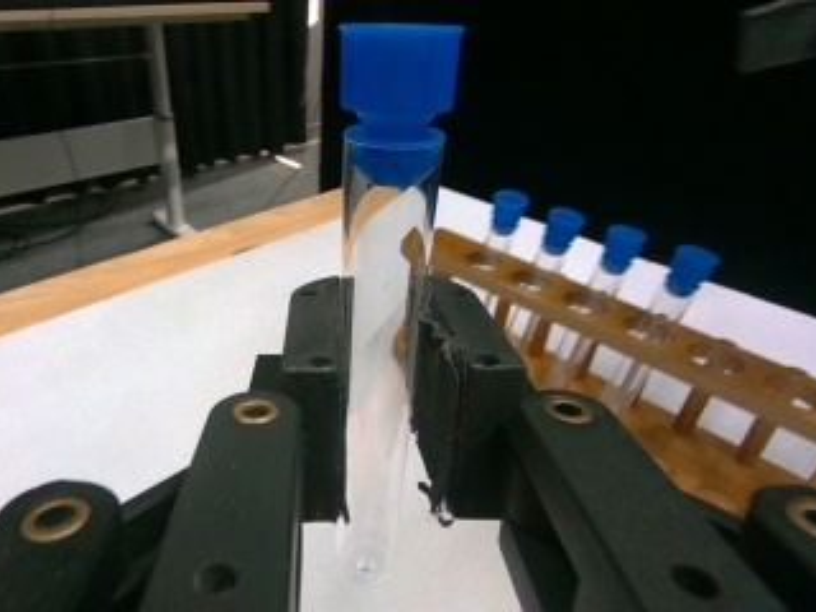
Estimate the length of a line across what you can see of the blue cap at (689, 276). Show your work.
Actual size: about 2.1 cm
Edges: (683, 294), (699, 248)
Size in pixels = sqrt((699 - 683)^2 + (294 - 248)^2) = 49 px
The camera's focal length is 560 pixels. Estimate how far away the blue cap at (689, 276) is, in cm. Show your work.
Depth = focal length * actual size / size in pixels = 560 * 2.1 / 49 = 24.0 cm
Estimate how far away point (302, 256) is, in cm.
49.8
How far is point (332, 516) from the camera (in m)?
0.09
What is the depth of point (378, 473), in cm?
9.0
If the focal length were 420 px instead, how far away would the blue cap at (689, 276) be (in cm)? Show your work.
Depth = focal length * actual size / size in pixels = 420 * 2.1 / 49 = 18.0 cm
